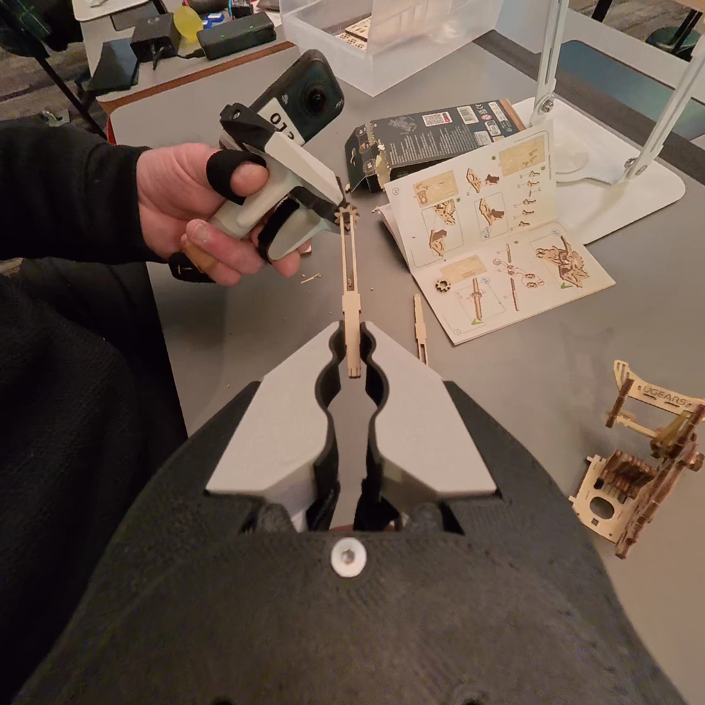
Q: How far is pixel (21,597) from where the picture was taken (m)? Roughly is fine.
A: I'd say 0.14 m.
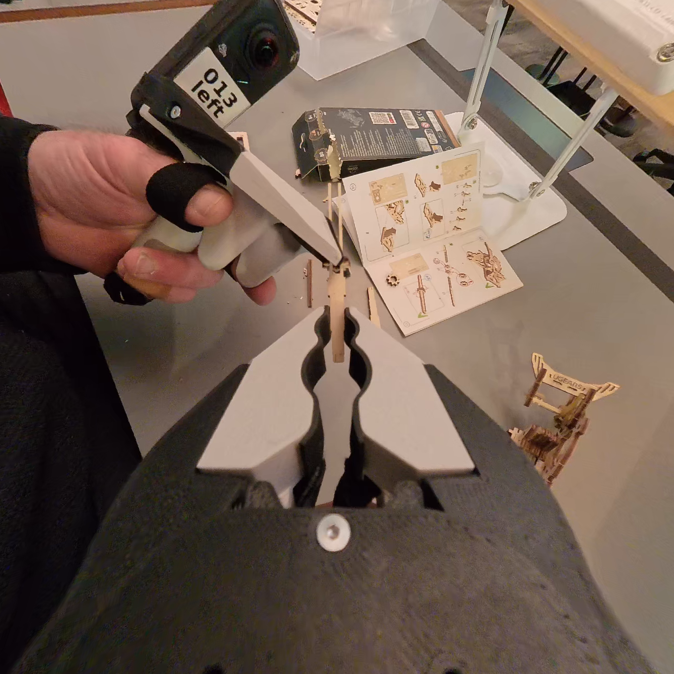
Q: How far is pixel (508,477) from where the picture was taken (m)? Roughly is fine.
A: I'd say 0.06 m.
